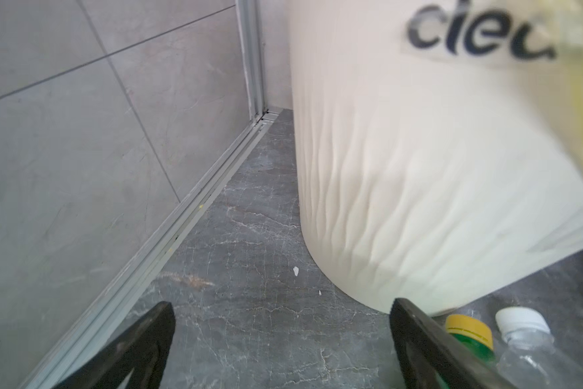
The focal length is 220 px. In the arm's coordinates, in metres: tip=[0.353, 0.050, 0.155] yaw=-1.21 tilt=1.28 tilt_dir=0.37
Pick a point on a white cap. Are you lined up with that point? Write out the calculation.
White cap: pixel (514, 318)
Where the gripper would land if lowered vertically: (285, 380)
Offset right in the picture ≈ 0.203 m
Offset up in the picture ≈ 0.034 m
Picture right, in the arm's axes = (cos(yaw), sin(yaw)) = (cos(-1.21), sin(-1.21)) = (0.353, -0.936)
Picture up, in the arm's axes = (-sin(yaw), cos(yaw)) = (0.936, 0.353)
Move = offset right × picture right + offset up × picture up = 0.203 × (0.353, -0.936) + 0.034 × (0.936, 0.353) = (0.103, -0.178) m
New position = tip + move = (0.353, 0.050) + (0.103, -0.178) = (0.456, -0.128) m
Length of the move = √(0.103² + (-0.178)²) = 0.206 m
Lined up (within 0.02 m)? 0.206 ≥ 0.02, so no
